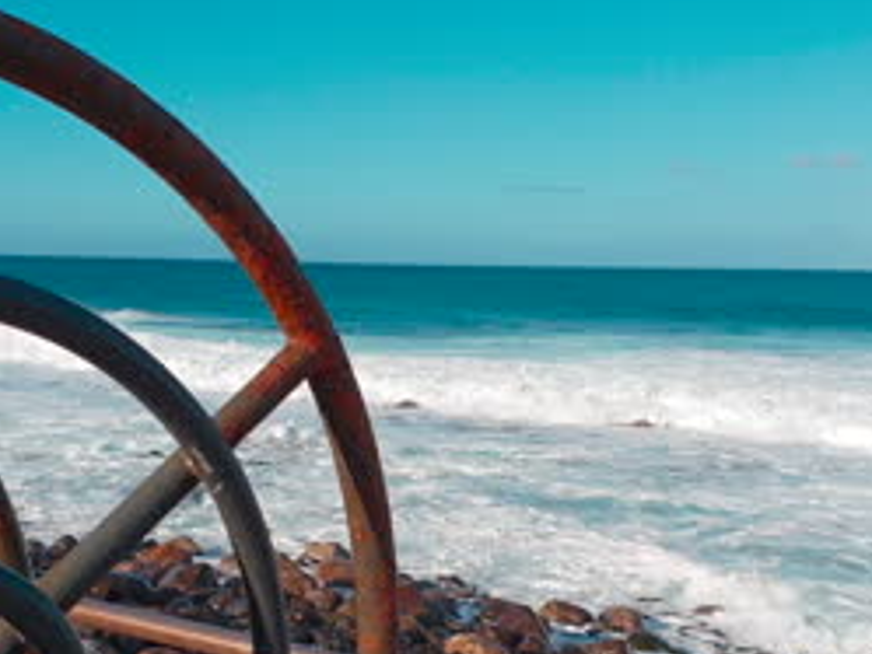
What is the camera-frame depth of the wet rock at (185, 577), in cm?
810.2
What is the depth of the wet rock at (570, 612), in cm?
793.9
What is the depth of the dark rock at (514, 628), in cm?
750.8
